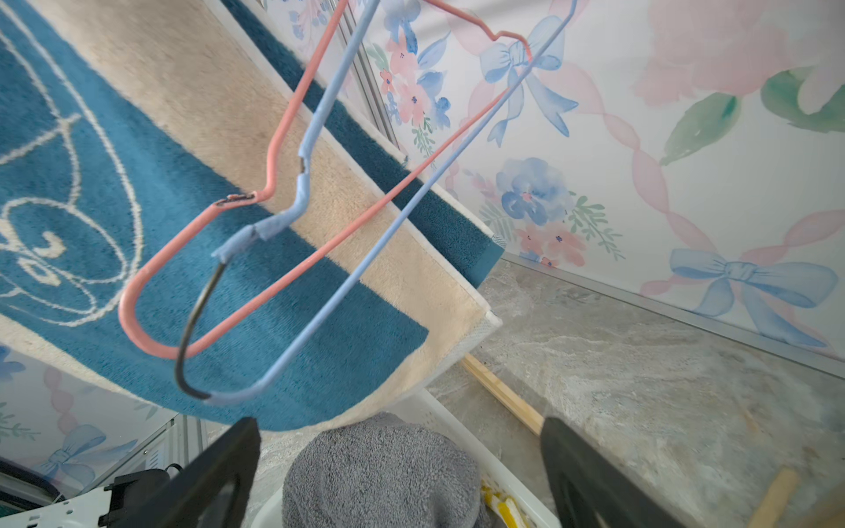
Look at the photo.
(1) Tell me how to nudge the arm so it's aiming right at the grey towel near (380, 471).
Options: right by 0.024 m; down by 0.200 m | left by 0.024 m; down by 0.200 m | left by 0.024 m; up by 0.200 m | right by 0.024 m; up by 0.200 m
Solution: left by 0.024 m; down by 0.200 m
(2) How much distance separates the camera from the grey towel?
Options: 0.278 m | 0.555 m
Solution: 0.278 m
